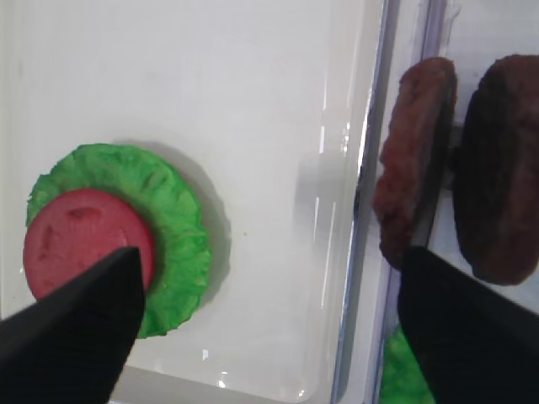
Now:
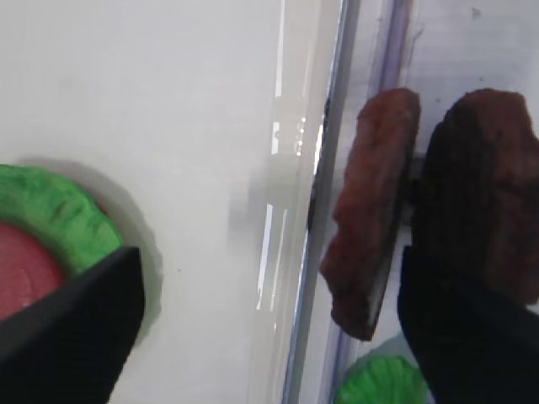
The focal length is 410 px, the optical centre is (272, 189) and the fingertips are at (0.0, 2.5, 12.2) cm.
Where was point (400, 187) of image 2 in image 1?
[437, 136]
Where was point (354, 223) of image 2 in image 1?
[397, 162]
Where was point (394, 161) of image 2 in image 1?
[430, 110]
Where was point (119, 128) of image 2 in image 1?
[195, 112]
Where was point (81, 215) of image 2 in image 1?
[166, 183]
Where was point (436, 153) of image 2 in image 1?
[472, 118]
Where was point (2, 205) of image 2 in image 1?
[102, 178]
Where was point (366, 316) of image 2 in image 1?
[409, 238]
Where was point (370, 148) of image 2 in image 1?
[410, 102]
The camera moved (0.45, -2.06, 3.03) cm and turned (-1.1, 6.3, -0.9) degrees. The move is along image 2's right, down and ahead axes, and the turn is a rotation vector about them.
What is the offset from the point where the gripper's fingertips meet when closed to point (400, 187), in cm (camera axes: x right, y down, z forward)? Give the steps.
In image 1: (437, 136)
Lens distortion: small
Without the rotation = (437, 136) rotated by (1.1, -6.3, 0.9) degrees = (388, 132)
Shift in y = 132 − 187 = -55 px
Pixels from centre = 132 − 189 = -57 px
Depth = (focal length × move down − pixels from centre × move ahead) / shift = (410 × (-2.06) − (-57) × 3.03) / (-55) = (-844.6 − (-172.71)) / (-55) = -671.89 / (-55) = 12.2 cm
Right of the camera = (x − centre x) × depth / focal length = (400 − 272) × 12.2 / 410 = 3.8 cm
Down from the camera = (y − centre y) × depth / focal length = (187 − 189) × 12.2 / 410 = -0.1 cm
Offset = (right, down, depth) − fingertips = (3.8, -0.1, 12.2) − (0.0, 2.5, 12.2) = (3.8, -2.6, 0.0) cm
Between the fingers? no
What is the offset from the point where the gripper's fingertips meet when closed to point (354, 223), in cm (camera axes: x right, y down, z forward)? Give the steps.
In image 1: (397, 162)
Lens distortion: small
Without the rotation = (397, 162) rotated by (1.1, -6.3, 0.9) degrees = (350, 156)
Shift in y = 156 − 223 = -67 px
Pixels from centre = 156 − 189 = -33 px
Depth = (focal length × move down − pixels from centre × move ahead) / shift = (410 × (-2.06) − (-33) × 3.03) / (-67) = (-844.6 − (-99.99)) / (-67) = -744.61 / (-67) = 11.1 cm
Right of the camera = (x − centre x) × depth / focal length = (354 − 272) × 11.1 / 410 = 2.2 cm
Down from the camera = (y − centre y) × depth / focal length = (223 − 189) × 11.1 / 410 = 0.9 cm
Offset = (right, down, depth) − fingertips = (2.2, 0.9, 11.1) − (0.0, 2.5, 12.2) = (2.2, -1.6, -1.1) cm
Between the fingers? no
